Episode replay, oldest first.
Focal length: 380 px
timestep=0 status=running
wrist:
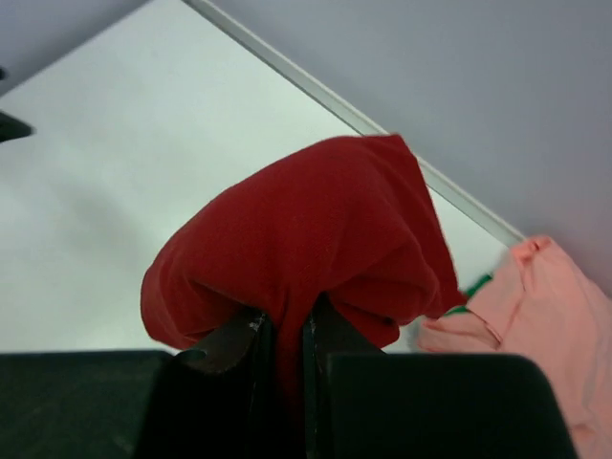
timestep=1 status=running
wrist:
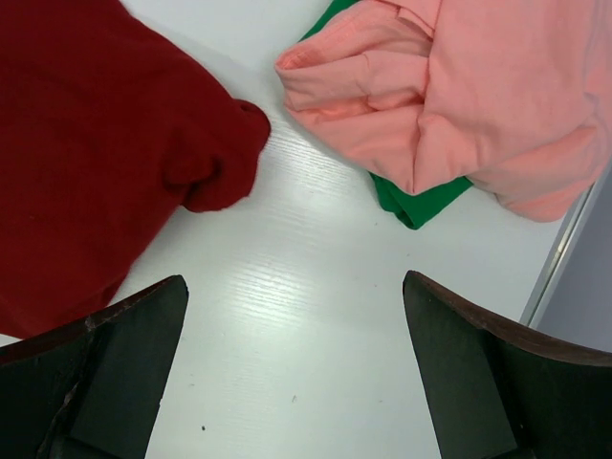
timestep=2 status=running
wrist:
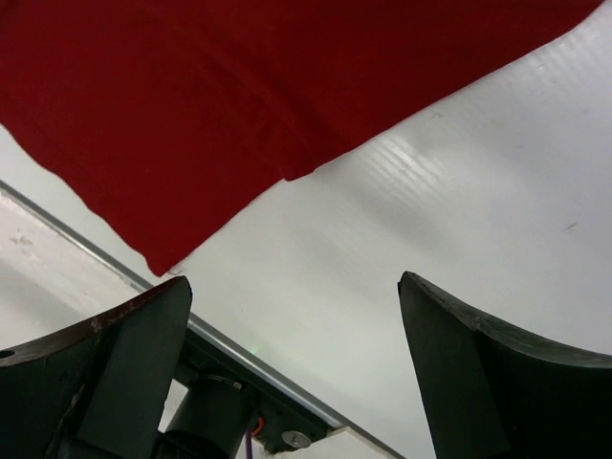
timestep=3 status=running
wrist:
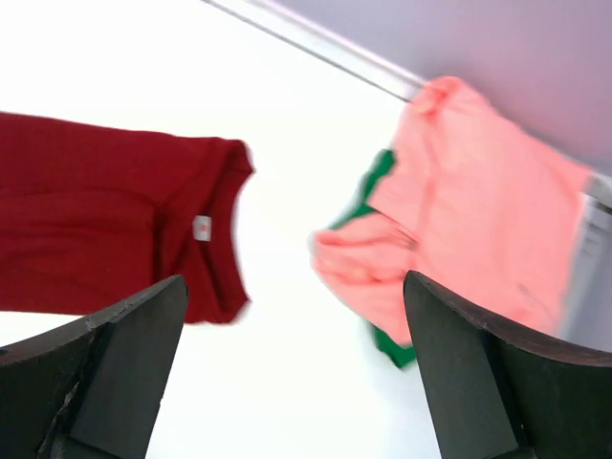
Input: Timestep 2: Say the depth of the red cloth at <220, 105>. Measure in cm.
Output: 19.8 cm
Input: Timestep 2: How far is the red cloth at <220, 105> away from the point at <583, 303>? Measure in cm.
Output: 23.0 cm
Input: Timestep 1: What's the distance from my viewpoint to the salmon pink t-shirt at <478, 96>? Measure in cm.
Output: 23.0 cm
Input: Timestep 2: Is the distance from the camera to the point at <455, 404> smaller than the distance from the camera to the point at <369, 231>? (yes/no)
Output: yes
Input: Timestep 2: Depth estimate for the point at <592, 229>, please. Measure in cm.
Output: 18.7 cm
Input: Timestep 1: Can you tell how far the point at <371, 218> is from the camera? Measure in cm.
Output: 31.1 cm
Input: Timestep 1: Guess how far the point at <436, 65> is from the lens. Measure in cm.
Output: 22.9 cm
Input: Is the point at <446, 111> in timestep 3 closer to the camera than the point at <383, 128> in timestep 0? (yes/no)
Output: yes
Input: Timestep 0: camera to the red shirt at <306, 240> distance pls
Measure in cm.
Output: 11.2 cm
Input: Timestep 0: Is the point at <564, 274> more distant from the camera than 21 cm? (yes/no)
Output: yes
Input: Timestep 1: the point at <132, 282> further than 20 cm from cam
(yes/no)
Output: yes
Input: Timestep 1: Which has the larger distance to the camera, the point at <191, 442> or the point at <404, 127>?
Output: the point at <191, 442>
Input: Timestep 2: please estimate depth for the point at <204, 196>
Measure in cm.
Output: 23.8 cm
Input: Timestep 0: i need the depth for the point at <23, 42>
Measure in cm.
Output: 69.4 cm
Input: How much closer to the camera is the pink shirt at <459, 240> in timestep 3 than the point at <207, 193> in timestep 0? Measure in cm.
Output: 25.8 cm
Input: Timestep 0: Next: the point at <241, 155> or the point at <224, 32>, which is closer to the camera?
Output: the point at <241, 155>
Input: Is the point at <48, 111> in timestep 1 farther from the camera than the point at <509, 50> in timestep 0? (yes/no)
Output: no
